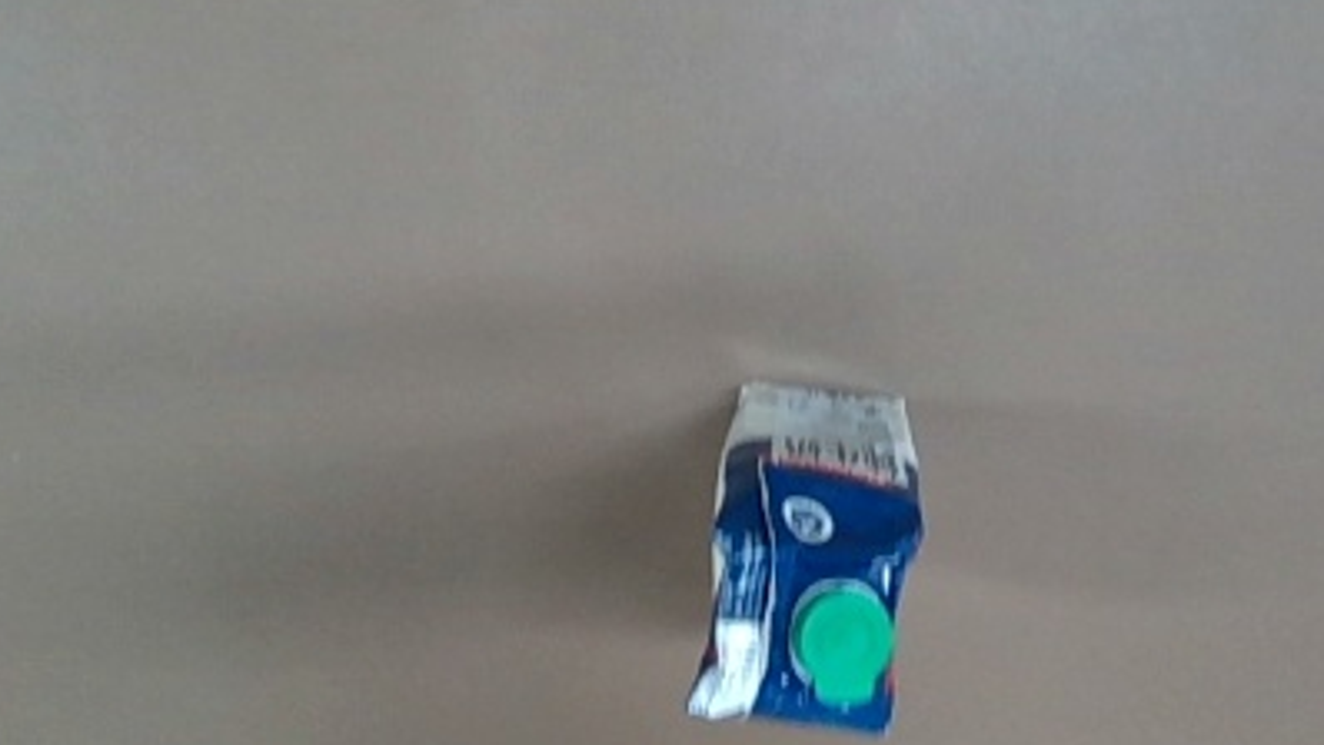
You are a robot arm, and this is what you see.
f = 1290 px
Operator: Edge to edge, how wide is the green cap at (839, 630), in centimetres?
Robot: ~3.1 cm
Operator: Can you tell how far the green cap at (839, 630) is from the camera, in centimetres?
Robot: ~40.0 cm
